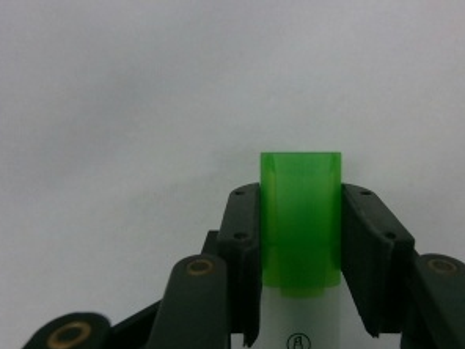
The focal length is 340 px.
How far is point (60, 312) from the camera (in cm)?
12.4
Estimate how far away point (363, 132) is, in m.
0.127
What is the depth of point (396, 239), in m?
0.071
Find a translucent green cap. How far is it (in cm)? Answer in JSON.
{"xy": [300, 176], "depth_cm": 9.1}
